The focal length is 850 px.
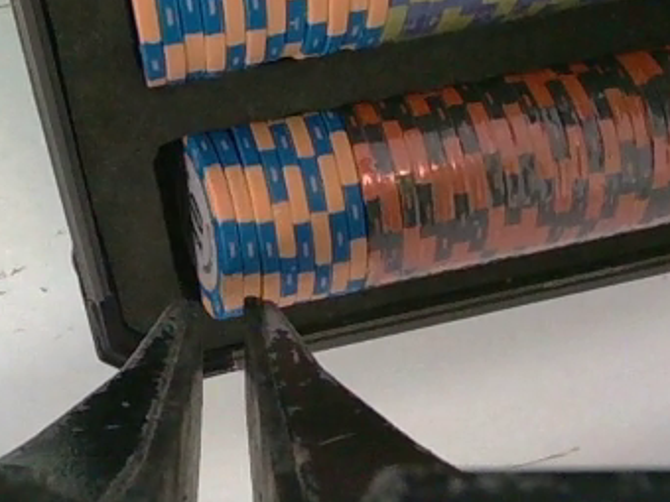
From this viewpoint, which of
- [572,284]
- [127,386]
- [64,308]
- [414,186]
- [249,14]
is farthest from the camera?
[64,308]

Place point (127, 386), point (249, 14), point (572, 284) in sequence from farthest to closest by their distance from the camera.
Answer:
point (572, 284)
point (249, 14)
point (127, 386)

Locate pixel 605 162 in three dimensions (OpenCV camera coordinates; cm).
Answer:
(4.9, -1.7, 16.3)

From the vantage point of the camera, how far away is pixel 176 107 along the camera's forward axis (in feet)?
0.49

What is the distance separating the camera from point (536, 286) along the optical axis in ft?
0.64

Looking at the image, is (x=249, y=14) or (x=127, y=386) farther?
(x=249, y=14)

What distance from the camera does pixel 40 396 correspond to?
0.23 m

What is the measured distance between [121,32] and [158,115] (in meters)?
0.02

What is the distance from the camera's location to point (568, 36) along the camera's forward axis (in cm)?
16.5

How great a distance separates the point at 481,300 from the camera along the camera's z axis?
0.636 feet

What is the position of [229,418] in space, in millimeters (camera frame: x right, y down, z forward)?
(-33, 51, 260)

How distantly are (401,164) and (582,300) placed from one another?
0.14m

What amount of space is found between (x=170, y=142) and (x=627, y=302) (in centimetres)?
18.2

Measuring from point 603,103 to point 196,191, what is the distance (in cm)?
7.8

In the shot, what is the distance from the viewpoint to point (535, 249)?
0.17m

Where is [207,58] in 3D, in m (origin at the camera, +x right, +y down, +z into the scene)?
(-0.021, -0.031, 0.134)

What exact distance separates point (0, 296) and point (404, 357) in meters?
0.12

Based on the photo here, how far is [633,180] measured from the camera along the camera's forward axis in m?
0.17

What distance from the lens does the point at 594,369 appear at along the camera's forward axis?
29.4 cm

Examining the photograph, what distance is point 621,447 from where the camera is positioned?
318 mm

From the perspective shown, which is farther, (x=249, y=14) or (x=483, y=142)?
(x=483, y=142)

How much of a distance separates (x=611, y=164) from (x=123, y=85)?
0.09 metres

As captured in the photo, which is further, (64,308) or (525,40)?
(64,308)
